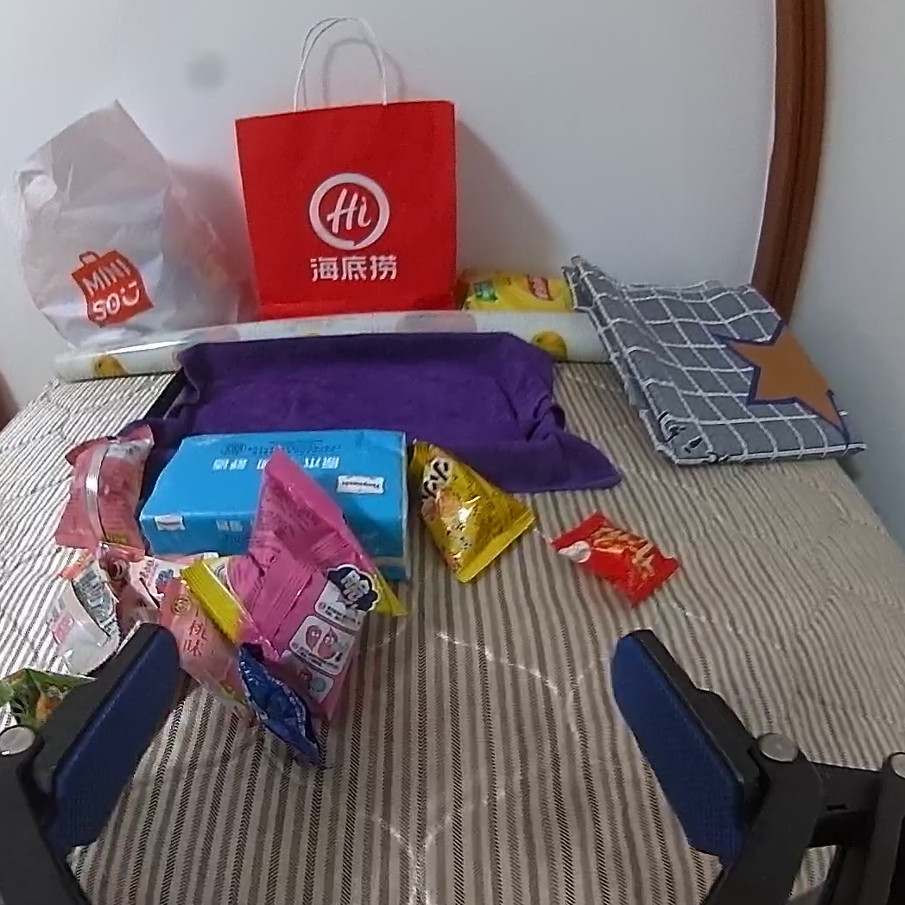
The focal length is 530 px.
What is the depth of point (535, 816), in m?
0.198
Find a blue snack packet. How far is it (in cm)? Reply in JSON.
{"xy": [281, 710], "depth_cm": 20.0}
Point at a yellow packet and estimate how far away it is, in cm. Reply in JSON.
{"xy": [496, 293], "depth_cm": 58.5}
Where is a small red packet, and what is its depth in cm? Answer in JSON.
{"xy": [607, 550], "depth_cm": 29.5}
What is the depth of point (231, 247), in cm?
60.8
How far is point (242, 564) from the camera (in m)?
0.247
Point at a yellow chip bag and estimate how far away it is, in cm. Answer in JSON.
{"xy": [472, 519], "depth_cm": 31.5}
